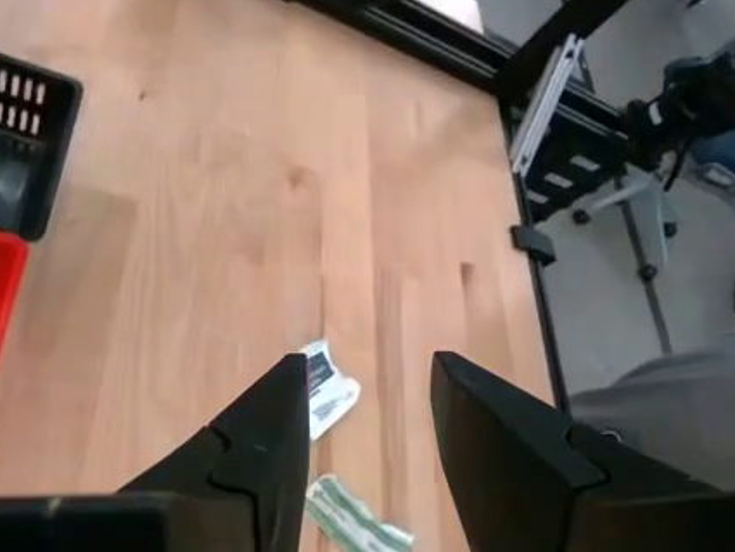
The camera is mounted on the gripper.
Q1. Depth estimate for the green strip near (x=360, y=525), please.
A) 34.8cm
B) 72.8cm
C) 105.2cm
D) 50.3cm
A1. A

Q2. What depth would a depth sensor at the camera report for the white packet near (x=325, y=391)?
A) 37.3cm
B) 23.8cm
A2. A

Q3. Depth check: which is nearer the camera, the surface at (x=505, y=450) or the surface at (x=647, y=186)?
A) the surface at (x=647, y=186)
B) the surface at (x=505, y=450)
A3. B

Q4. In three-dimensional space, how far apart are the green strip near (x=360, y=525) and the white packet near (x=325, y=391)?
A) 8.5cm
B) 4.7cm
A4. A

